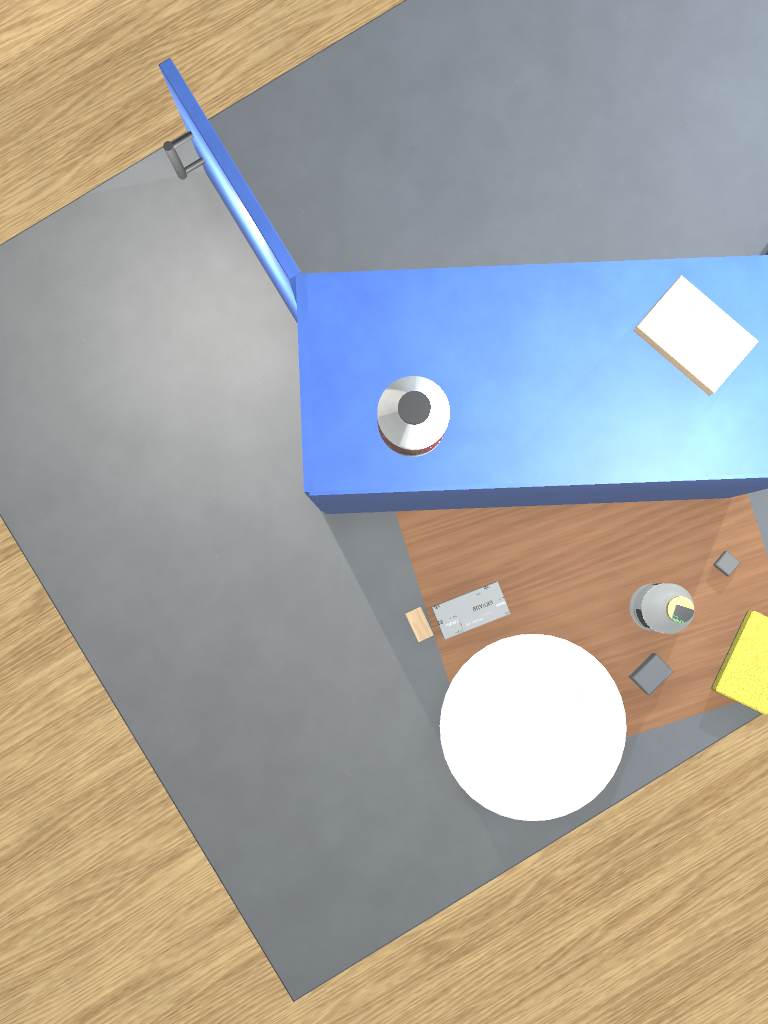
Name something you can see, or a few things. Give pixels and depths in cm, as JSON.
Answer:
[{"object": "bottle", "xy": [413, 416], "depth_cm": 176.9}, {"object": "block", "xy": [419, 624], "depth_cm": 244.4}]

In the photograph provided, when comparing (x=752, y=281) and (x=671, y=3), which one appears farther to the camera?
(x=671, y=3)

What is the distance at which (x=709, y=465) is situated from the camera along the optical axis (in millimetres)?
1939

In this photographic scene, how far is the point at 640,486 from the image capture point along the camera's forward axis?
79.89 inches

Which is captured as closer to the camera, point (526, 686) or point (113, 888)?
point (526, 686)

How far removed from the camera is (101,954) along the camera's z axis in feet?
10.418

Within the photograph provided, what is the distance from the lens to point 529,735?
8.028ft

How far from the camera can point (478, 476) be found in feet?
6.360

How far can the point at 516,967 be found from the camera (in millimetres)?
3174

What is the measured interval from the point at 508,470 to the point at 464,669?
554 mm

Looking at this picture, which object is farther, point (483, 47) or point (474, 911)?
point (474, 911)

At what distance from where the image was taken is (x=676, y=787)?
10.447 feet

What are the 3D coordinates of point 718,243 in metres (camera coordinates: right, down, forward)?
(0.424, -0.340, 2.474)

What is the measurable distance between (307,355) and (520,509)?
23.43 inches

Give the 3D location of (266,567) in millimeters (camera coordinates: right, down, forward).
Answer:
(-148, 70, 2459)

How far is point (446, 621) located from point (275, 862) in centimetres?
37.2

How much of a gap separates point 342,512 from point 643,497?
375 millimetres

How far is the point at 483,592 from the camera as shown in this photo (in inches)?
95.48
